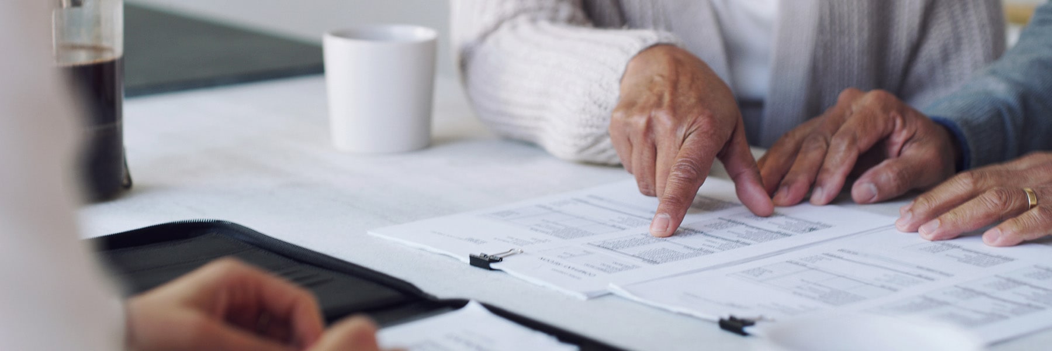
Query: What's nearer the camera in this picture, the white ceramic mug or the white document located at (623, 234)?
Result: The white document
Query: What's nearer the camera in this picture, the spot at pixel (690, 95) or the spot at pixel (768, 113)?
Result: The spot at pixel (690, 95)
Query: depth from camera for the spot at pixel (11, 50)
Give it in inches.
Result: 19.1 in
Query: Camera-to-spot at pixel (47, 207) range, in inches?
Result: 19.3 in
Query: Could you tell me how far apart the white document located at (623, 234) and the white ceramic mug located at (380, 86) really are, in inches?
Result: 9.6 in
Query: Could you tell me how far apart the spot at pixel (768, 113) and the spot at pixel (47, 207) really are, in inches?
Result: 28.8 in
